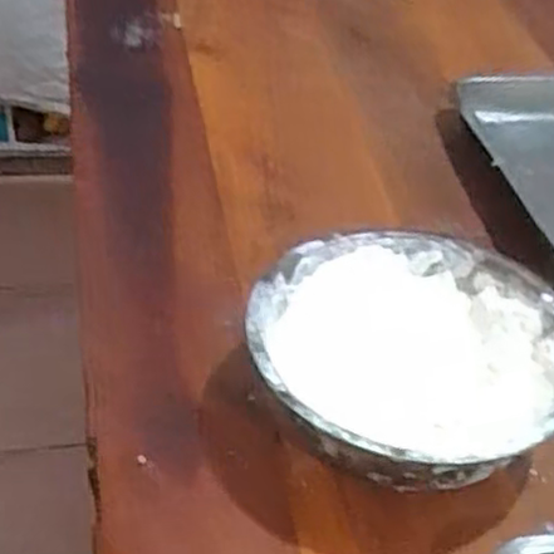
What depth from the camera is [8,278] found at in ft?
5.828

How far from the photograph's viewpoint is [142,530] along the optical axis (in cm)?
52.4

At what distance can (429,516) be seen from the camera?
0.539 m

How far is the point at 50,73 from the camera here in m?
1.906

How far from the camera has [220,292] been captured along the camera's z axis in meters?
0.725

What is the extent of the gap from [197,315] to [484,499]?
276 mm

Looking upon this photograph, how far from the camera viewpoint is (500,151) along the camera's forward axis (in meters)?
0.938

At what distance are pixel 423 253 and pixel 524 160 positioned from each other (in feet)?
1.133

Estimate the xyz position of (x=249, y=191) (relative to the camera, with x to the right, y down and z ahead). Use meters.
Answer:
(-0.023, -0.077, 0.847)

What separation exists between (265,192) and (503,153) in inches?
10.89

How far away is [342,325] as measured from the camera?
61.9 centimetres

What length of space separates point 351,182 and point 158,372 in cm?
45.3

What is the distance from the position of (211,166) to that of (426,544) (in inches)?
19.13

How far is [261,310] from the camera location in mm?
574

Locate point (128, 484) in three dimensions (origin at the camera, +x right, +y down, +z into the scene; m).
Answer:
(-0.094, 0.133, 0.551)

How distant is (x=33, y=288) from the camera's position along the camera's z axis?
1.755 m

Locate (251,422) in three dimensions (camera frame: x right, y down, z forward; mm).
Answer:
(-18, 104, 609)
